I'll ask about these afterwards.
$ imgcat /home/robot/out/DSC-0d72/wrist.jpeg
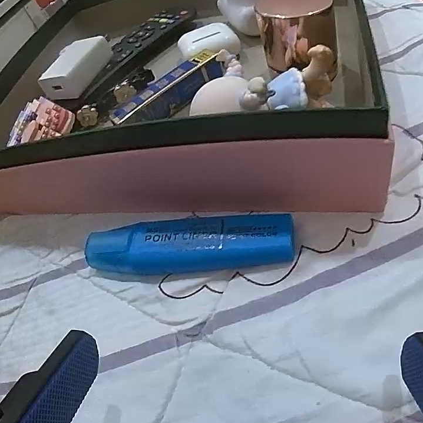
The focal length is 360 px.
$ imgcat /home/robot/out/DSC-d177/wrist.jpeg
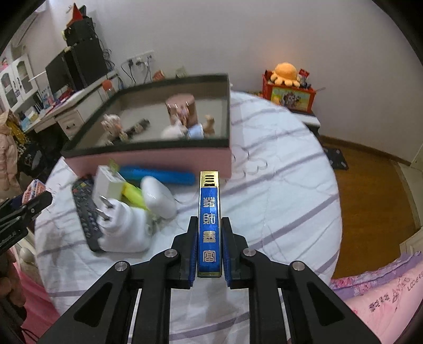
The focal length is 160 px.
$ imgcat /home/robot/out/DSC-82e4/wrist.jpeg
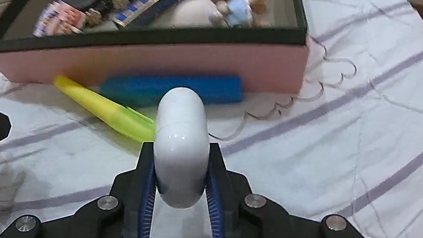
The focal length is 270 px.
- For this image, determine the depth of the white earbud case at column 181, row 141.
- Approximately 9.1 centimetres
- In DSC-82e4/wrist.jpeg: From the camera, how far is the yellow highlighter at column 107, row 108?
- Approximately 18.1 centimetres
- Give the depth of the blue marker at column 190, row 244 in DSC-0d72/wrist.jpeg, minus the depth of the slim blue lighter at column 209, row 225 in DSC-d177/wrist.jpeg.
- 5.7 centimetres
